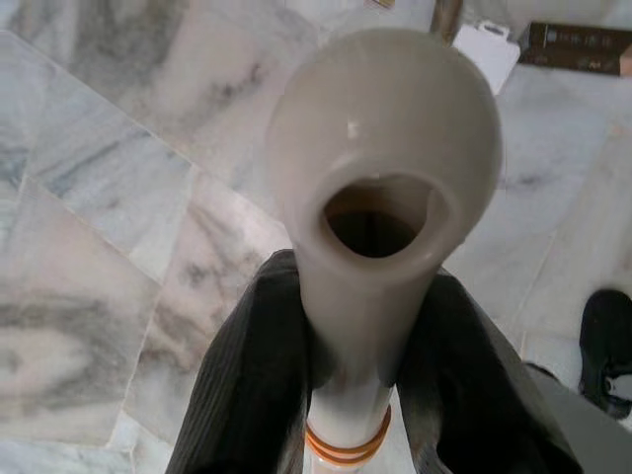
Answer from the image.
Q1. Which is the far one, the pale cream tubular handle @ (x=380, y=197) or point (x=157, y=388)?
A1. My answer is point (x=157, y=388).

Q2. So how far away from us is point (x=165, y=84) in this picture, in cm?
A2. 71.3cm or so.

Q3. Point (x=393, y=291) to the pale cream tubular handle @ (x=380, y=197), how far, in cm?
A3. My estimate is 1.4cm.

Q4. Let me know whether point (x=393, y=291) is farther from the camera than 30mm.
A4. yes

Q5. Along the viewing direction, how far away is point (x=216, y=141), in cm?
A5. Roughly 69.9cm.

